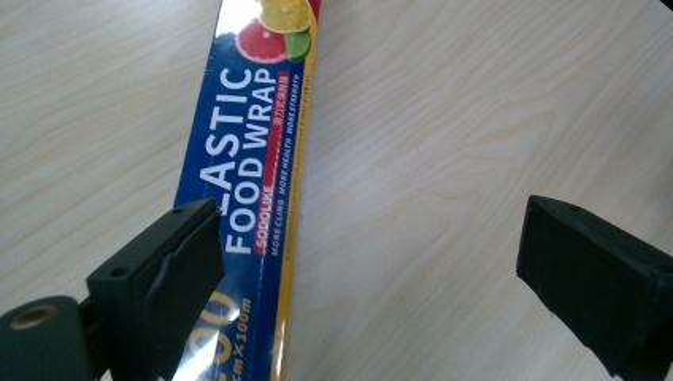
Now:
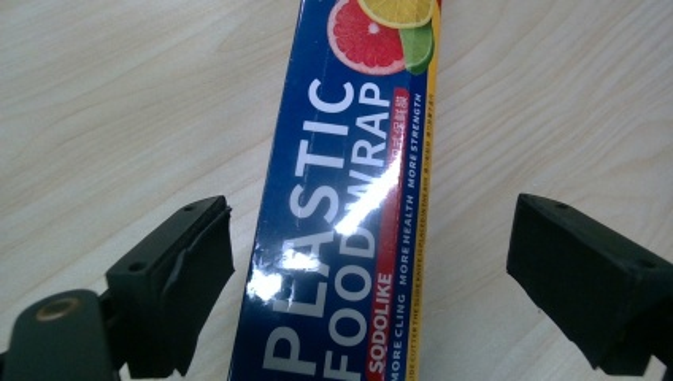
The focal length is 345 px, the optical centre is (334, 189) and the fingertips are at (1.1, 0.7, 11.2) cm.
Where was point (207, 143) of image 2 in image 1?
[160, 130]
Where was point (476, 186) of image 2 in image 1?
[373, 153]
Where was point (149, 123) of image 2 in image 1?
[116, 116]
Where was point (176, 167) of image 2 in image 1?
[136, 147]
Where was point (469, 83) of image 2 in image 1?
[366, 78]
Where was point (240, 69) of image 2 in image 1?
[186, 75]
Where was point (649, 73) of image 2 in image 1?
[510, 67]
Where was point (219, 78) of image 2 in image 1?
[171, 83]
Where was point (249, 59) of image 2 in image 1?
[195, 68]
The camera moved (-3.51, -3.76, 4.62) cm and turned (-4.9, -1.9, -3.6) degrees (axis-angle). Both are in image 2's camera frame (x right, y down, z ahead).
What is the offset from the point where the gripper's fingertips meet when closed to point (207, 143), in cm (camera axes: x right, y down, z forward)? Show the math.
In image 1: (160, 130)
Lens distortion: small
Corrected for the turn = (160, 130) rotated by (4.9, 1.9, 3.6) degrees = (176, 90)
Disparity in y = 90 - 143 = -53 px
Pixels from centre = 90 - 189 = -99 px
Depth = (focal length * move down - pixels from centre * move ahead) / disparity = (345 * (-3.76) - (-99) * 4.62) / (-53) = (-1297.2 - (-457.38)) / (-53) = -839.82 / (-53) = 15.8 cm
Right of the camera = (x - centre x) * depth / focal length = (207 - 334) * 15.8 / 345 = -5.8 cm
Down from the camera = (y - centre y) * depth / focal length = (143 - 189) * 15.8 / 345 = -2.1 cm
From the fingertips = (right, down, depth) - fingertips = (-5.8, -2.1, 15.8) - (1.1, 0.7, 11.2) = (-6.9, -2.8, 4.6) cm
Between the fingers? no
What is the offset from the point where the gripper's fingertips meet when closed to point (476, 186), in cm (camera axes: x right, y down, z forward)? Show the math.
In image 1: (373, 153)
Lens distortion: small
Corrected for the turn = (373, 153) rotated by (4.9, 1.9, 3.6) degrees = (388, 126)
Disparity in x = 388 - 476 = -88 px
Pixels from centre = 388 - 334 = 54 px
Depth = (focal length * move right - pixels from centre * move ahead) / disparity = (345 * (-3.51) - 54 * 4.62) / (-88) = (-1210.95 - 249.48) / (-88) = -1460.43 / (-88) = 16.6 cm
Right of the camera = (x - centre x) * depth / focal length = (476 - 334) * 16.6 / 345 = 6.8 cm
Down from the camera = (y - centre y) * depth / focal length = (186 - 189) * 16.6 / 345 = -0.1 cm
From the fingertips = (right, down, depth) - fingertips = (6.8, -0.1, 16.6) - (1.1, 0.7, 11.2) = (5.7, -0.8, 5.4) cm
Between the fingers? no
